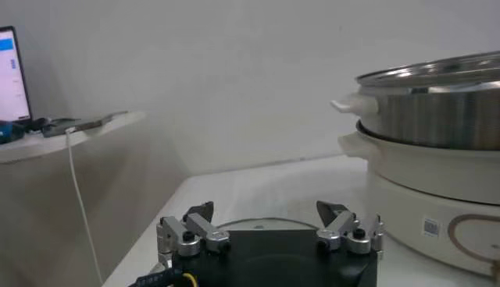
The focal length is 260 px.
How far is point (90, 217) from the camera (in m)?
0.81
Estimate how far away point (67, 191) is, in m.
0.80
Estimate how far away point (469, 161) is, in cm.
23.6
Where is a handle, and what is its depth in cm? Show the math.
Pixel: (356, 104)
Endpoints: (336, 100), (378, 108)
Span in the image = √((378 − 336)² + (108 − 100)²) = 43 px
Real span ≈ 5.7 cm
Depth = focal length × real span ÷ span in the image = 260 × 5.7 ÷ 43 = 34.5 cm
